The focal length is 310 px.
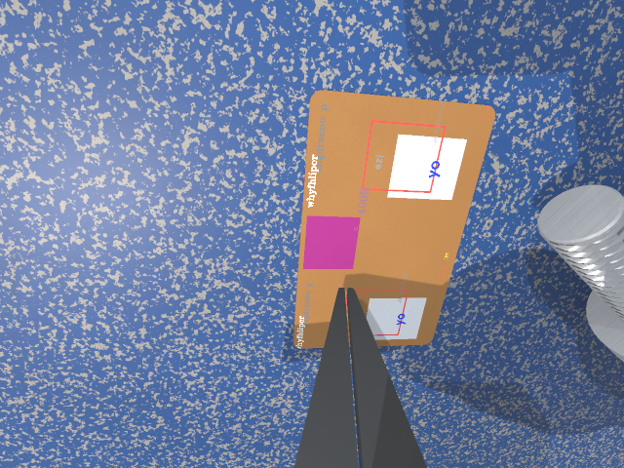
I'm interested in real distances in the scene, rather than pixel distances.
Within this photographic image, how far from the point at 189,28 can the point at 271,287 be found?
0.074 meters

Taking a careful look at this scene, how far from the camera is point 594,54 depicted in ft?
0.286

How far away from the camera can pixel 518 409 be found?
0.475ft

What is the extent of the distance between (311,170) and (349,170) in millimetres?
11

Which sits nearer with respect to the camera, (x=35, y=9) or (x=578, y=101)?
(x=35, y=9)

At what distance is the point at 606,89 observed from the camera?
9.2cm

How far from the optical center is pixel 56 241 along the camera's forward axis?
0.289 feet

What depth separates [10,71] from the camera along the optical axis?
0.236 feet

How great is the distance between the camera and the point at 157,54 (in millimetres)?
74

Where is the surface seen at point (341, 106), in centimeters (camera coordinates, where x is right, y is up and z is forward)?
(0.8, 3.4, 8.3)

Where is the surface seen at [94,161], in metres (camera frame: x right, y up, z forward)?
(-0.057, 0.019, 0.082)

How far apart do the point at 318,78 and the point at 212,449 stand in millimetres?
145

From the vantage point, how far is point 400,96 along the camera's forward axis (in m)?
0.085

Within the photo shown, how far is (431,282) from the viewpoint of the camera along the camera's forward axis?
10.9cm

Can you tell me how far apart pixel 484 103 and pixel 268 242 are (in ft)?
0.245
